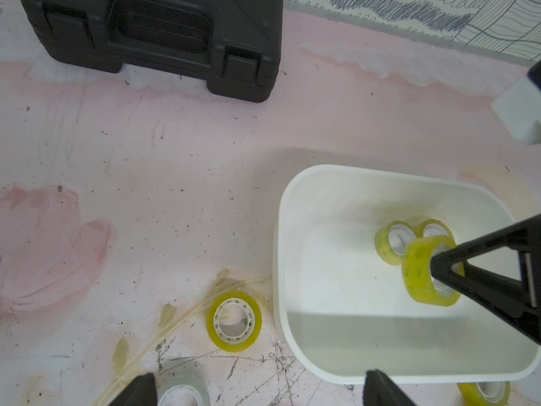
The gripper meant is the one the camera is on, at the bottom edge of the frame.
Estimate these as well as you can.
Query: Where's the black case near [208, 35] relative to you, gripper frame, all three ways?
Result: left 2.0 in; up 5.0 in; forward 10.6 in
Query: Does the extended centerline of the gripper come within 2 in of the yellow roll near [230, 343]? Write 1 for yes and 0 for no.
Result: 0
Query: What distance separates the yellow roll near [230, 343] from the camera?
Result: ~9.3 in
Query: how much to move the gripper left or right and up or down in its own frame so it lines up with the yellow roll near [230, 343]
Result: left 1.0 in; down 3.8 in
